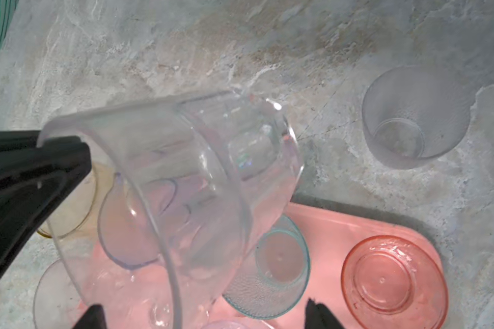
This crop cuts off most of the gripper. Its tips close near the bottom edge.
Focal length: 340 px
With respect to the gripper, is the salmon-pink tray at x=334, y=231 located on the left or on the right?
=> Right.
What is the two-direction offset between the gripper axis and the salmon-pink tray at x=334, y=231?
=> Right: 140 mm, down: 164 mm.
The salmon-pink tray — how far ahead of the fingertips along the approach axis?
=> 215 mm.
